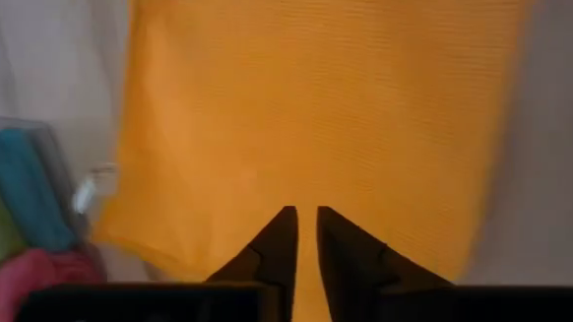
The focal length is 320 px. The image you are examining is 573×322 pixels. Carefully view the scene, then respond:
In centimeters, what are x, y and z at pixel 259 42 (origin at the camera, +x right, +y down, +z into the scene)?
(-1.4, -6.2, 16.9)

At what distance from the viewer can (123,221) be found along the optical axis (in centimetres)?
22.2

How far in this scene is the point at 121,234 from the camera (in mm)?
224

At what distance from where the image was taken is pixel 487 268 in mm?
139

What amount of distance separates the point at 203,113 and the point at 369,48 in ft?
0.32

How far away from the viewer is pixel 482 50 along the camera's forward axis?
0.433ft

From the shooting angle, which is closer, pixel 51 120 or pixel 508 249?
pixel 508 249

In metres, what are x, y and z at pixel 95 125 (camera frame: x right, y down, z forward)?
(-0.136, -0.025, 0.224)

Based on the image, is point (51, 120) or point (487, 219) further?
point (51, 120)

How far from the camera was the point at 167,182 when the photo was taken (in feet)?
0.67

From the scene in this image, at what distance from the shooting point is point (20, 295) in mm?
189

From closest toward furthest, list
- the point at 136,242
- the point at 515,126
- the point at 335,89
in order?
the point at 515,126 → the point at 335,89 → the point at 136,242

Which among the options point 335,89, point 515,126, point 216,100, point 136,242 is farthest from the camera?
point 136,242

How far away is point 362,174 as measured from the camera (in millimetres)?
156

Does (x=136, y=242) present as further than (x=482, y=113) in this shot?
Yes

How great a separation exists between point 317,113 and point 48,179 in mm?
226

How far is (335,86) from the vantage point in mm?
157

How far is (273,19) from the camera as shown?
6.49 inches

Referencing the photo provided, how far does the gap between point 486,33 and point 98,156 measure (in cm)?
24.1

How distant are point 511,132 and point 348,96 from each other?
0.07 meters

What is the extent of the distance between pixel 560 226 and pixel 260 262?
132 millimetres

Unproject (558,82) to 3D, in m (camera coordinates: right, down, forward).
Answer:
(0.105, -0.030, 0.124)

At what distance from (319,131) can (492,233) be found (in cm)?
9.0
